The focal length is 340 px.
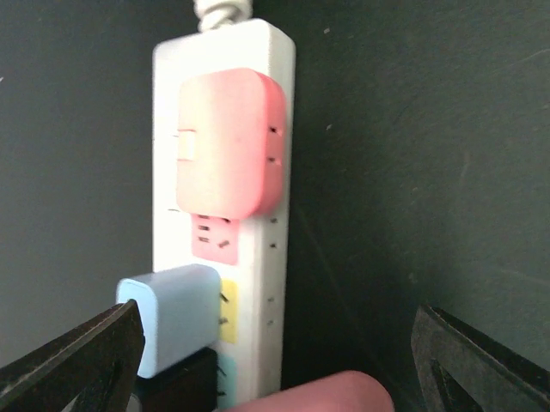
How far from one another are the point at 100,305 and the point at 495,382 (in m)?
0.309

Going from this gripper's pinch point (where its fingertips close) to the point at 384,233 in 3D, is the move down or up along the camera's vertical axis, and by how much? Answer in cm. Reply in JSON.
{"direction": "up", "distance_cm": 2.2}

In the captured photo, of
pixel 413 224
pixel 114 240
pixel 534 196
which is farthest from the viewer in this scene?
pixel 114 240

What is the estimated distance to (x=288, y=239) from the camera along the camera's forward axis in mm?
186

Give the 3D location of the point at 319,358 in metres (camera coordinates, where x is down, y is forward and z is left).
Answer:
(0.080, 0.180, -0.023)

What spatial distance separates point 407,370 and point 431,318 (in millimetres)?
89

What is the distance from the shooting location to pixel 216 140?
0.152 m

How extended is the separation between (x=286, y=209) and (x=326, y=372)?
8.9cm

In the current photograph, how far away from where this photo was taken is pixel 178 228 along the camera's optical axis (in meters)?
0.188

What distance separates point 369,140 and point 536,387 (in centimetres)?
12.1

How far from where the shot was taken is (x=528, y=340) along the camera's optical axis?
13.0 cm

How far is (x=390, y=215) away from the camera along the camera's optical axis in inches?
6.13

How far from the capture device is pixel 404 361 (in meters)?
0.156

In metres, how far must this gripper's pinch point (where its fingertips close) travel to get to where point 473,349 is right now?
0.049

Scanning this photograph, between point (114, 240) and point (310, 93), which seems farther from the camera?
point (114, 240)

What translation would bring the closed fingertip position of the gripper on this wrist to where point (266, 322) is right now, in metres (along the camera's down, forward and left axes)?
(0.025, 0.076, 0.005)

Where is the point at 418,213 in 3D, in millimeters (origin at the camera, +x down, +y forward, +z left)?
(2, 149, -64)

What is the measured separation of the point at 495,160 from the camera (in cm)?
13.3

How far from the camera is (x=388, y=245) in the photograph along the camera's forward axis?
15.7 cm

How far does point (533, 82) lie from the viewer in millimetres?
125

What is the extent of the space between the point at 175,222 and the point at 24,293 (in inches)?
12.47

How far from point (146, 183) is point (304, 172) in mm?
133

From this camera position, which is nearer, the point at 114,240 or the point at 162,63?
the point at 162,63

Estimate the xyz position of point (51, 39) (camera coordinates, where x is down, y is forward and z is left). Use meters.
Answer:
(-0.162, 0.318, 0.215)

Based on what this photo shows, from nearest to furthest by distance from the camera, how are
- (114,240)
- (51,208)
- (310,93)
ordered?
(310,93) < (114,240) < (51,208)

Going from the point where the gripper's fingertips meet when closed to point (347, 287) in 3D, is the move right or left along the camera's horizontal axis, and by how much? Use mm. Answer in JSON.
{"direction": "right", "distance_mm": 35}
